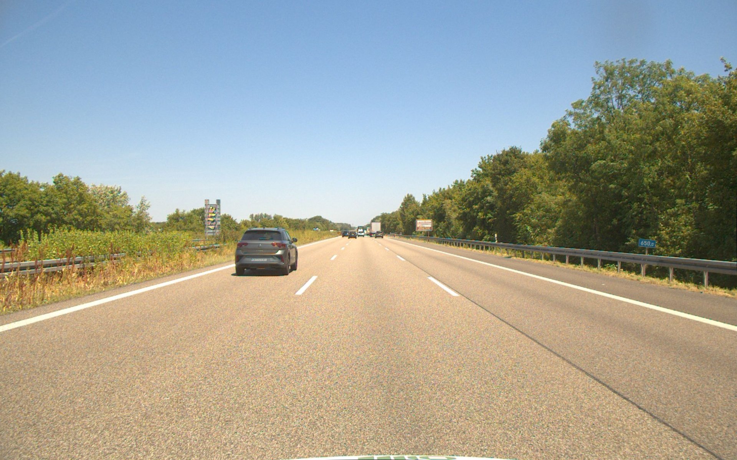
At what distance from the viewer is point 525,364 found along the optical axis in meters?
7.07

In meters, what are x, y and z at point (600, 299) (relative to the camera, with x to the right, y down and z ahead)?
(5.14, 1.58, 14.11)

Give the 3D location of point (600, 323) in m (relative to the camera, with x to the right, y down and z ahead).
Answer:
(3.71, 1.53, 10.18)

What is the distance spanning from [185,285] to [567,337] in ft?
36.6

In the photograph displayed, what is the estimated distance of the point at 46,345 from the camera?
8.04m

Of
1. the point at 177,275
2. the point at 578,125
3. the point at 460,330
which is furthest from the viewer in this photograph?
the point at 578,125

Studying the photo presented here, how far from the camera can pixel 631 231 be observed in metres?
30.3

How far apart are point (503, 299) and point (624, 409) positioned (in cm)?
863

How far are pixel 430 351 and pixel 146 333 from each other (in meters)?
4.23

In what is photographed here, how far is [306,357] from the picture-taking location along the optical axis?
7406 mm

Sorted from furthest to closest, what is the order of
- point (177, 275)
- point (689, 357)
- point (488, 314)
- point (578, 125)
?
1. point (578, 125)
2. point (177, 275)
3. point (488, 314)
4. point (689, 357)

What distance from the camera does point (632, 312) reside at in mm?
11685

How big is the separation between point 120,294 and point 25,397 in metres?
9.29

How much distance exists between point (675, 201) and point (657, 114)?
16.4 ft

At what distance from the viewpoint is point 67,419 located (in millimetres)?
4906

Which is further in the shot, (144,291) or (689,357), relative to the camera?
(144,291)

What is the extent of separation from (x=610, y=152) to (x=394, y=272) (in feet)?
48.0

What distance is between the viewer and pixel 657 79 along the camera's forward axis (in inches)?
1262

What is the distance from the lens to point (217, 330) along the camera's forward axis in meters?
9.38

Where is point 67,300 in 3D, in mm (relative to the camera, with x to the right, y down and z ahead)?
(-6611, 1532, 13344)

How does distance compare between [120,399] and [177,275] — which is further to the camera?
[177,275]

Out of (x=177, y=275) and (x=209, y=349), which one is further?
(x=177, y=275)

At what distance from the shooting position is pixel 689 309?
12268mm
